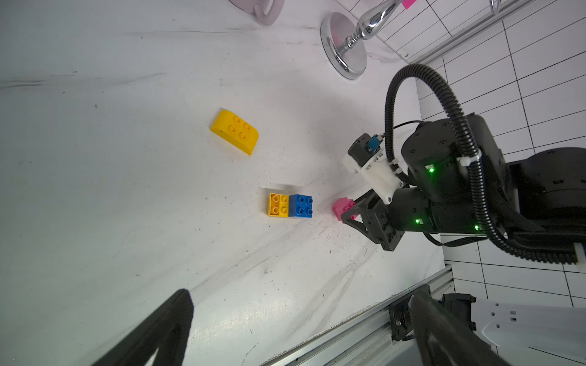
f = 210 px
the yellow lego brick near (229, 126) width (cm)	3
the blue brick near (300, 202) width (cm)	4
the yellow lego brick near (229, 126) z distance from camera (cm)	28
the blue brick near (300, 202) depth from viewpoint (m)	0.31
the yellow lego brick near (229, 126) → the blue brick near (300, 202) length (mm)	141
